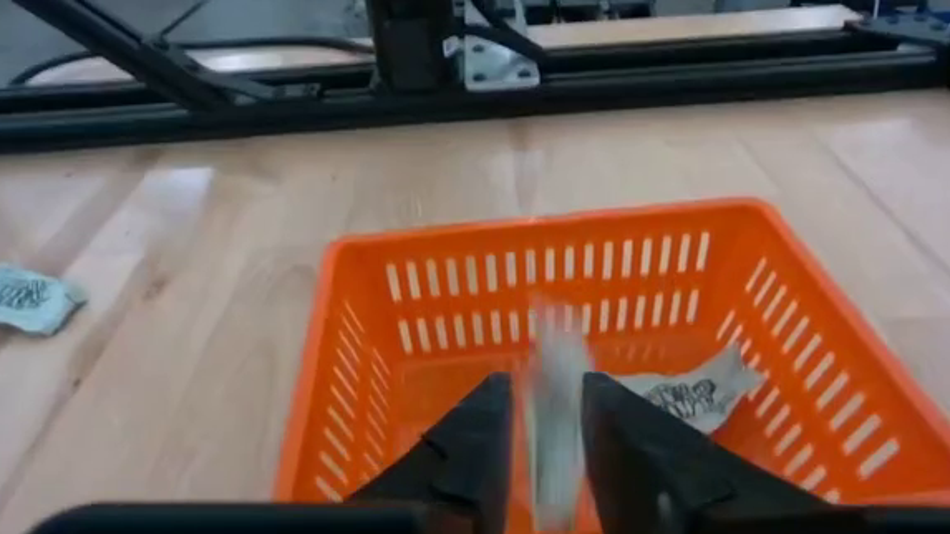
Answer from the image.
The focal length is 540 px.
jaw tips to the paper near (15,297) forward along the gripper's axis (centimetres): 13.6
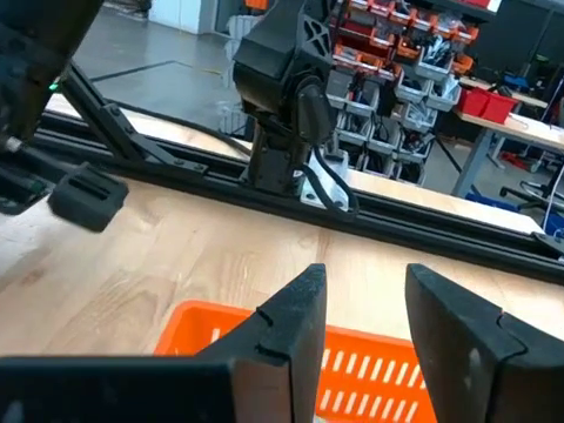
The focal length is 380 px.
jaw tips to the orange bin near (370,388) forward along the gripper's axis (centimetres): 5.9
